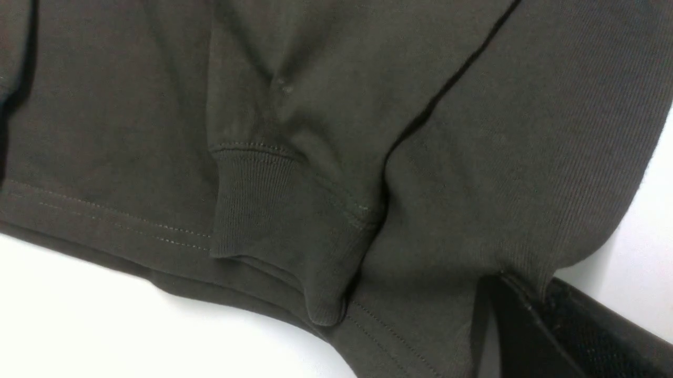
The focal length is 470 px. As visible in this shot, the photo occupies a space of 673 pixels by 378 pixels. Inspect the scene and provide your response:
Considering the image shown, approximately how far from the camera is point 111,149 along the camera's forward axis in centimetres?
22.7

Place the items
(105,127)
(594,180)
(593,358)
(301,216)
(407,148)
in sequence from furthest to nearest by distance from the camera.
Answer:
(105,127), (301,216), (407,148), (594,180), (593,358)

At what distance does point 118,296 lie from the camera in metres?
0.24

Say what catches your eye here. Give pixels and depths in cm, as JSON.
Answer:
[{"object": "long-sleeved shirt", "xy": [132, 132], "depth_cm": 22.6}, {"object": "cuff", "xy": [257, 205], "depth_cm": 19.7}]

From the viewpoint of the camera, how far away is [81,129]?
9.06 inches

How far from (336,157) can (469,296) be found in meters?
0.07

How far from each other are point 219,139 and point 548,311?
0.14 m

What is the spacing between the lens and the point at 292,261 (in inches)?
7.64

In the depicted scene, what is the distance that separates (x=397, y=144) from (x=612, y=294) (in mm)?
121

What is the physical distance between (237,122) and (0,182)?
0.437 feet

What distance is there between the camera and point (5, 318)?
0.824 ft

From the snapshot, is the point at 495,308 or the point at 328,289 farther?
the point at 328,289

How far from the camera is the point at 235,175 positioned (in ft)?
0.65

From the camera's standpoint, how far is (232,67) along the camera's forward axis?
0.20 m

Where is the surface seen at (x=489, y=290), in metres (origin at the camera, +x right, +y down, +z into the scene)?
(0.034, 0.022, 0.108)

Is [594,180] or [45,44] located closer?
[594,180]

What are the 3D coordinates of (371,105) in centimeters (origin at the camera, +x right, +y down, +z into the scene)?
(1.2, -3.3, 17.3)

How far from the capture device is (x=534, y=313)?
0.10m
